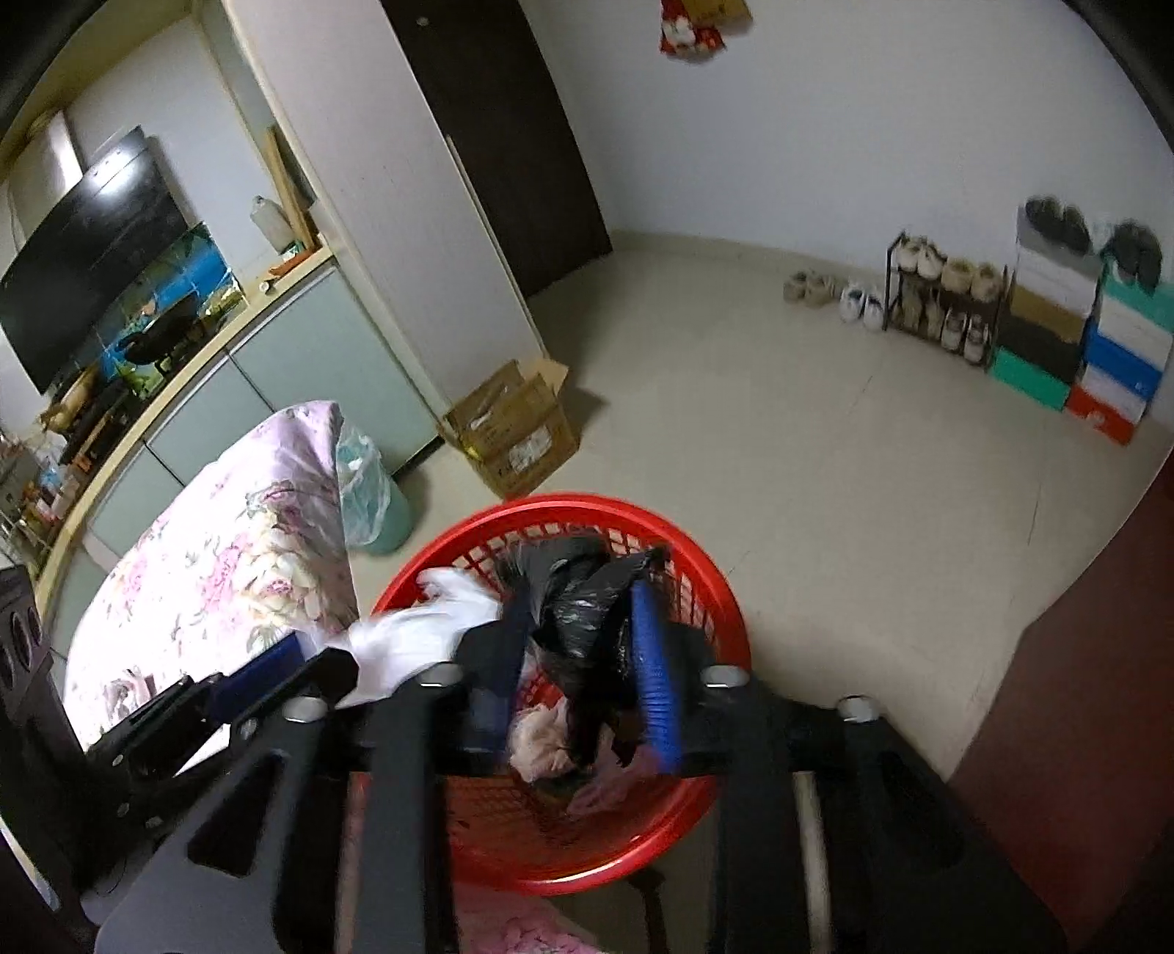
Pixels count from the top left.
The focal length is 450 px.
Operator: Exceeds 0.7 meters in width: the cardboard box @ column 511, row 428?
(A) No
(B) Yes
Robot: A
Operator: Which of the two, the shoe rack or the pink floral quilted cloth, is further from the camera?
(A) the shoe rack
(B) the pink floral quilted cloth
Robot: A
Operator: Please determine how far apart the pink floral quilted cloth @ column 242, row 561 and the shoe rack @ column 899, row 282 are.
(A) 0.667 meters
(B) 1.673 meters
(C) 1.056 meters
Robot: B
